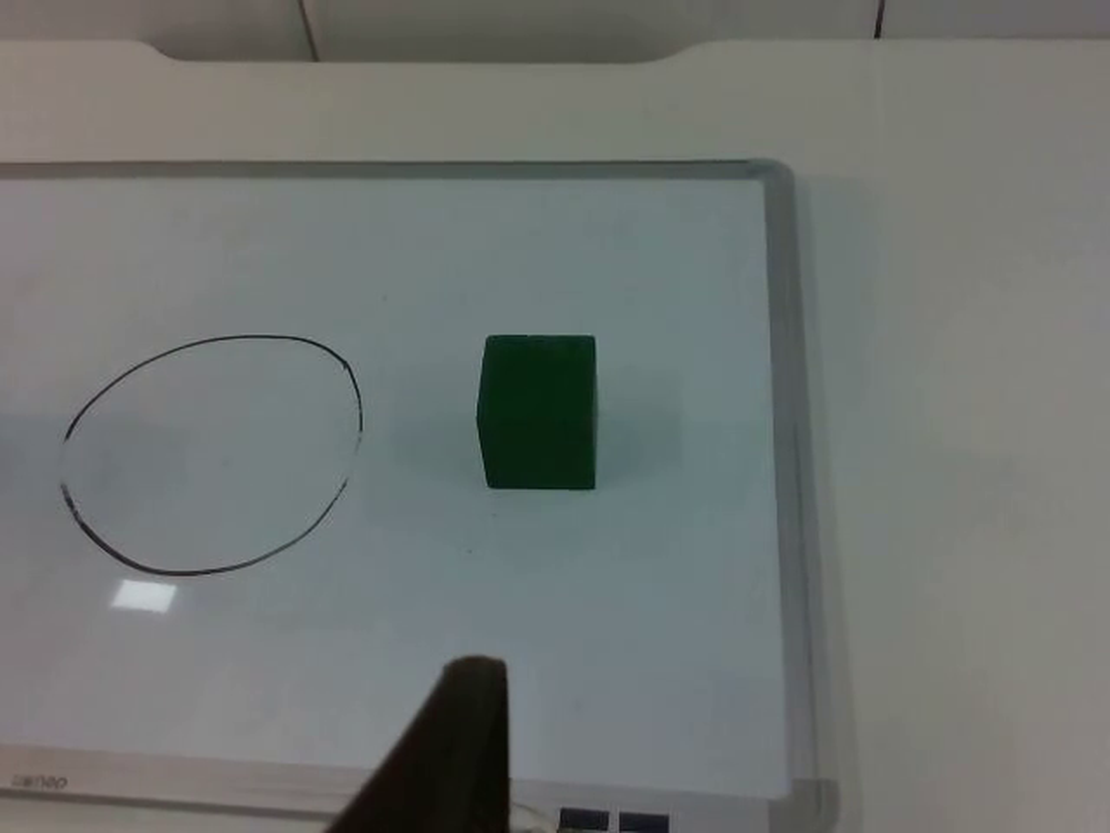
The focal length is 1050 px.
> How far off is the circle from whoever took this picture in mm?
499 millimeters from the camera.
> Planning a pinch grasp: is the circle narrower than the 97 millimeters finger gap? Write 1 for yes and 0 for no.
0
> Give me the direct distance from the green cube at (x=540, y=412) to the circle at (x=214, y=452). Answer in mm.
They're about 171 millimeters apart.
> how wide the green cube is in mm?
That'd be about 49 millimeters.
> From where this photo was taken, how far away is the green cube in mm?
Maybe 428 millimeters.
